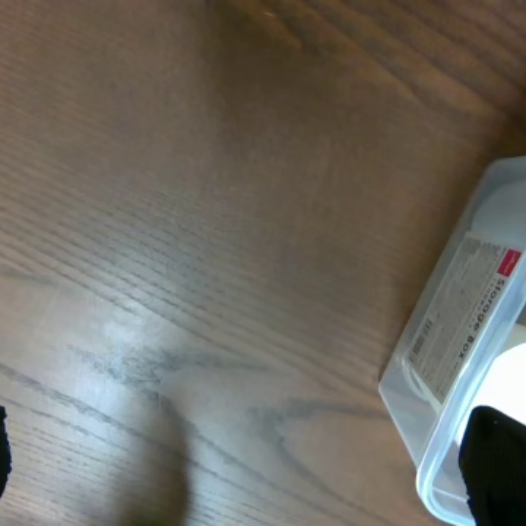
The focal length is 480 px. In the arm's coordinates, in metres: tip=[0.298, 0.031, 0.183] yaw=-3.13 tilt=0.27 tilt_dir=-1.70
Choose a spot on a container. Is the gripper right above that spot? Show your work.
Container: pixel (482, 282)
Where the gripper would land: (215, 258)
Offset right in the image ≈ 0.126 m
Offset up in the image ≈ 0.001 m
Image right, in the arm's axes = (cos(yaw), sin(yaw)) = (cos(-3.13), sin(-3.13)) = (-1.000, -0.012)
Image up, in the arm's axes = (-sin(yaw), cos(yaw)) = (0.012, -1.000)
Move = offset right · image right + offset up · image up = 0.126 · (-1.000, -0.012) + 0.001 · (0.012, -1.000) = (-0.126, -0.003) m
Goal = tip + move = (0.298, 0.031) + (-0.126, -0.003) = (0.172, 0.028) m
Distance to move = √((-0.126)² + (-0.003)²) = 0.126 m
Lined up (within 0.02 m)? 0.126 ≥ 0.02, so no
